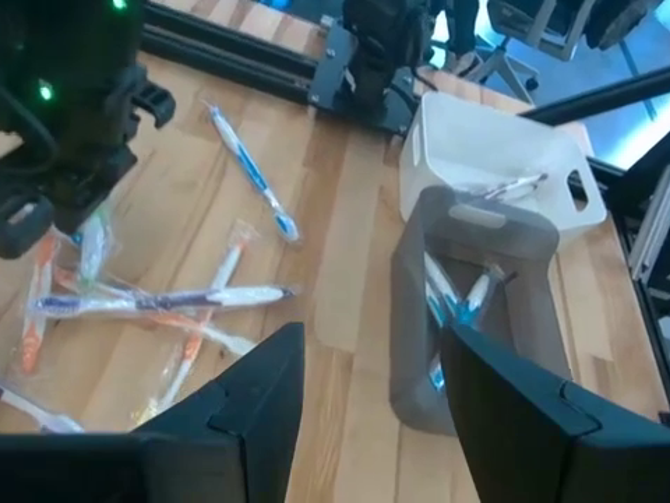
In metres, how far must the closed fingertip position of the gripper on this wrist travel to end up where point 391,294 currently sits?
0.30

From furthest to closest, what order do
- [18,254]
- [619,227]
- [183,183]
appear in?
[619,227]
[183,183]
[18,254]

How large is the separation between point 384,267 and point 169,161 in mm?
230

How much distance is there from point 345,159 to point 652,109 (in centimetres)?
319.5

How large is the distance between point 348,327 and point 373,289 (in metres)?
0.05

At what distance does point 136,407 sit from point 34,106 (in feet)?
0.64

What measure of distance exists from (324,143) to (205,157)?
0.14 m

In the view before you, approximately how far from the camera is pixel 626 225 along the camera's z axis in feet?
1.89

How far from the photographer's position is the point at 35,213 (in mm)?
236

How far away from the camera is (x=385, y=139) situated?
1.790 feet

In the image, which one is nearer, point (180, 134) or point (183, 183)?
point (183, 183)

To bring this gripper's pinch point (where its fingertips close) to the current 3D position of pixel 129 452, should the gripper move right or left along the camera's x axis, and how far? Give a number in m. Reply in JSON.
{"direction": "left", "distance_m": 0.027}

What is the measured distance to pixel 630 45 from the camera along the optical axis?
328.3cm

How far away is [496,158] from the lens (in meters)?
0.53

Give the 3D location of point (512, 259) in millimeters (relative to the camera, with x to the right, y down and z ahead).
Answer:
(176, 8, 445)

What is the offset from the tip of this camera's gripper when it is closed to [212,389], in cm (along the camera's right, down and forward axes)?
(-3.0, 0.1, -4.0)

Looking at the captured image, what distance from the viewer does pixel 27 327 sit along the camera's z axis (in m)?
0.31

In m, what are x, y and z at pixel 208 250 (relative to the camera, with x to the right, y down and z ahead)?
(-0.109, -0.001, 0.391)

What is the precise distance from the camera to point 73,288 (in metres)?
0.34

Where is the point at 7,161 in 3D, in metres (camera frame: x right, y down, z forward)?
(-0.182, -0.050, 0.250)

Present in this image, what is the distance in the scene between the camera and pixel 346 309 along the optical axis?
394mm

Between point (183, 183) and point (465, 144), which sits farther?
point (465, 144)

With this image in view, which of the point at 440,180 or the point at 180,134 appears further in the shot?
the point at 180,134

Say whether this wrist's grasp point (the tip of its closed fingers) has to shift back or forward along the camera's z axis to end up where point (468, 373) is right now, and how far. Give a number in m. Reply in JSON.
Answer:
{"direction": "back", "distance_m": 0.021}

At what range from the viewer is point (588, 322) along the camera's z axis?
46.4 centimetres

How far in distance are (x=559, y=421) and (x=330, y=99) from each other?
1.659ft

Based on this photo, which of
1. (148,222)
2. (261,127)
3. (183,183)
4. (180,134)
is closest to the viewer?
(148,222)
